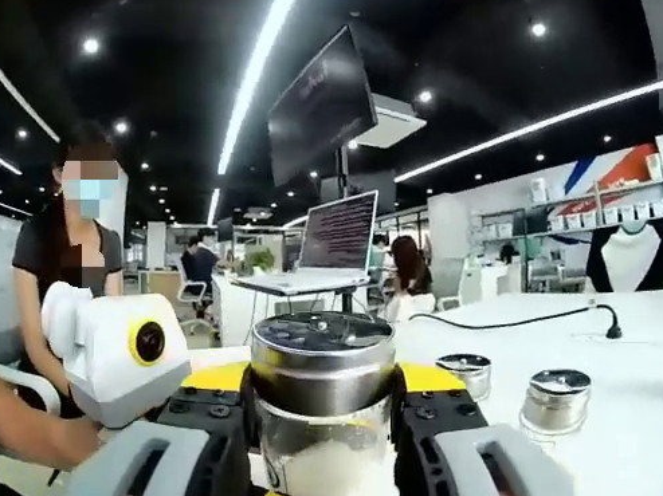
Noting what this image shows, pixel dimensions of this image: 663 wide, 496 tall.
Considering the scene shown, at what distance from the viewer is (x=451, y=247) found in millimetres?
5400

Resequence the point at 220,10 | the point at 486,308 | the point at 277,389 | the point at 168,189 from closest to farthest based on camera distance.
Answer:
the point at 277,389 < the point at 486,308 < the point at 220,10 < the point at 168,189

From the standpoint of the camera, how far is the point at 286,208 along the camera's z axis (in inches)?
234.88

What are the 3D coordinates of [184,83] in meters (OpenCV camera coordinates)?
(-1.709, -1.911, 2.575)

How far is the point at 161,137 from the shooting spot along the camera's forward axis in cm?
362.7

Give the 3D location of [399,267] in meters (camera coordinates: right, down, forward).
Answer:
(0.544, 0.158, 2.232)

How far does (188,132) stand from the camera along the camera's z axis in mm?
3637

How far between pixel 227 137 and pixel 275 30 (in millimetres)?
1989

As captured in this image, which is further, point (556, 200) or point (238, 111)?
point (556, 200)

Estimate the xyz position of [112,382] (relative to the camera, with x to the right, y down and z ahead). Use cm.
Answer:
(-10.2, 6.5, 9.2)

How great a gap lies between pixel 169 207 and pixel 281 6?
562.7 cm

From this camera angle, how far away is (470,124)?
3.611 m

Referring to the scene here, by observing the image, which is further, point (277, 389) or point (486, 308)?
point (486, 308)

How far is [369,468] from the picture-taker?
3.37 inches

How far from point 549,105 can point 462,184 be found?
9.326 feet

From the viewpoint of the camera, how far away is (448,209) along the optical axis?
5512mm

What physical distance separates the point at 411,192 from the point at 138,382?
19.544 ft

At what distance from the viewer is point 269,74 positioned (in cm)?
268.6

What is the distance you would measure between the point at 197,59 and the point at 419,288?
310.5cm

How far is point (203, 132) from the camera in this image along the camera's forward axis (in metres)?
3.706

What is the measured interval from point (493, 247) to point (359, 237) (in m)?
5.183

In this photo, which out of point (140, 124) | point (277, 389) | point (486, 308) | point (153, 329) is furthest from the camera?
point (140, 124)

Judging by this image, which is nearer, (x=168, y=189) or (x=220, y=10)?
(x=220, y=10)
